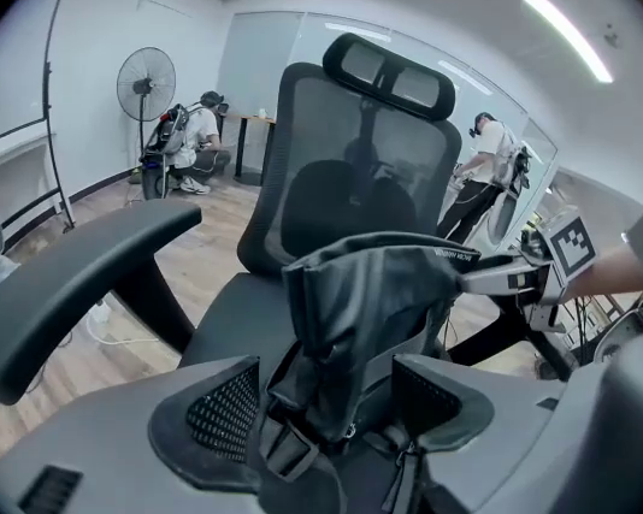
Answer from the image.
From this vantage point, how far off is pixel (259, 204)? Reply in plain English.
Measured from the camera, pixel (259, 204) is 14.3 inches away.
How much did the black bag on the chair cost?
I can't tell the bag's price from the photo.
Depth to the spot at (192, 139), please. Reply in plain English.
The spot at (192, 139) sits 47.4 inches from the camera.
Pixel (378, 164) vs pixel (239, 330): how much deeper into the scene is the first? Reply in plain English.
The additional distance from the camera to pixel (378, 164), beyond pixel (239, 330), is 5.0 inches.
Can you tell how far pixel (412, 228) is from the camera? Reply in plain English.
The image puts pixel (412, 228) at a depth of 16.8 inches.
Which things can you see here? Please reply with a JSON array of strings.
["office chair", "black bag", "standing fan", "people with backpacks", "whiteboard", "table", "ceiling light", "black-and-white square marker"]
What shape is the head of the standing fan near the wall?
The fan's head is round.
